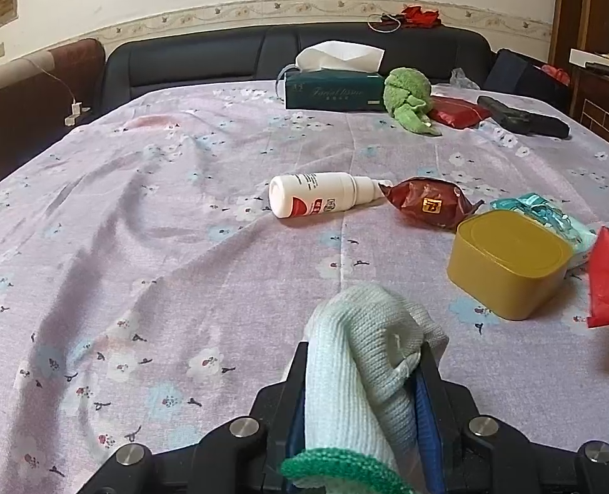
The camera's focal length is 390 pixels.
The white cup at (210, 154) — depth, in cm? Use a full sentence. I can't tell, because I don't see any white cup.
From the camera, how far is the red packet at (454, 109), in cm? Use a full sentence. Relative to the camera, the red packet at (454, 109) sits at a depth of 49.8 cm.
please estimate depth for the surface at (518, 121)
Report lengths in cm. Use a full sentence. Measured from the camera, the surface at (518, 121) is 47.0 cm away.
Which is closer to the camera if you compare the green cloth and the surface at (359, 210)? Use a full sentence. When the green cloth and the surface at (359, 210) are compared by distance to the camera, the closer is the surface at (359, 210).
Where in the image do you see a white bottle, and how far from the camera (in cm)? (319, 192), 27.1 cm
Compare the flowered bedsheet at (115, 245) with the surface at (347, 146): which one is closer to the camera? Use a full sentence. Of the flowered bedsheet at (115, 245) and the surface at (347, 146), the lower depth value goes to the flowered bedsheet at (115, 245).
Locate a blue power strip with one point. I don't see any blue power strip in this image.
